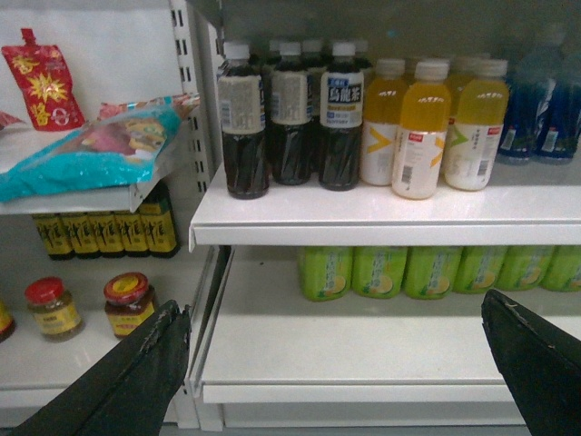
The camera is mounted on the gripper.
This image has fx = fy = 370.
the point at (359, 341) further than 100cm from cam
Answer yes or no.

no

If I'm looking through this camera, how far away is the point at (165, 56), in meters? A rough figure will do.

around 0.72m

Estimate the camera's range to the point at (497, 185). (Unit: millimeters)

around 587mm

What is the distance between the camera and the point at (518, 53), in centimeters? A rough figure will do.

around 62cm

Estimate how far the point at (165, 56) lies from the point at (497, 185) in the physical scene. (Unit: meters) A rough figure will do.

around 0.66m

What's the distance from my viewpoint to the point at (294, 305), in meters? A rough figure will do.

around 0.73m

